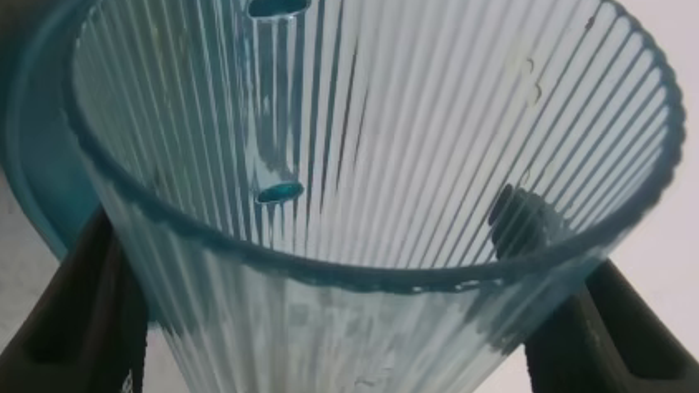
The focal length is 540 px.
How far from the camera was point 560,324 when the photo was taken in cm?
9.5

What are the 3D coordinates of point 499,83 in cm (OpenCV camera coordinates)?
(3.2, -2.4, 12.2)

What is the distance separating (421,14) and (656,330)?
0.08 m

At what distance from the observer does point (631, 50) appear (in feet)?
0.32

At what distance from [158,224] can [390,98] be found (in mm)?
87

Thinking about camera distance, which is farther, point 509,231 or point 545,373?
point 509,231

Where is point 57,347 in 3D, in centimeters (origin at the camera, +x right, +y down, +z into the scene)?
(-4.4, 2.3, 7.5)

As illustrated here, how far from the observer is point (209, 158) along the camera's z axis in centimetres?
13.1

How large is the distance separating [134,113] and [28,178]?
0.12 metres

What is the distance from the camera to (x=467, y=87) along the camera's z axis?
0.418 feet

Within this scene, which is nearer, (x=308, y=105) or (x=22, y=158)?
(x=308, y=105)

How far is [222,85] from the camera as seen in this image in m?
0.13

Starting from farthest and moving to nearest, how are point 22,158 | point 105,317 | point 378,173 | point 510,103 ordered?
point 22,158 → point 378,173 → point 510,103 → point 105,317

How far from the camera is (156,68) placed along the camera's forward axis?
107 millimetres

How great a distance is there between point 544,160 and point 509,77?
0.064 ft

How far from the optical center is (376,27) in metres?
0.13

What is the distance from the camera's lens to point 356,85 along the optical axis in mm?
137
